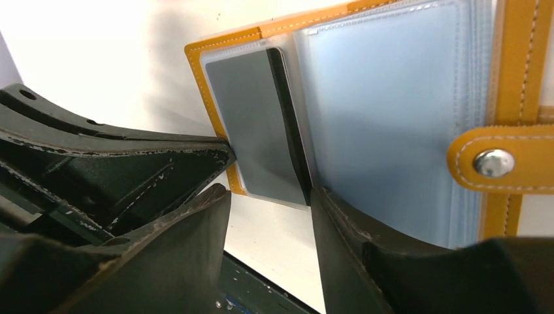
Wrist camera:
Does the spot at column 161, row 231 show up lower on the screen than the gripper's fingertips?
Yes.
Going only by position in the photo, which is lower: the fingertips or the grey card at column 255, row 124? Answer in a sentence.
The fingertips are lower in the photo.
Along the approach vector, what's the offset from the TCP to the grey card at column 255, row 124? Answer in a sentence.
The approach depth from the fingertips to the grey card at column 255, row 124 is about 3.5 cm.
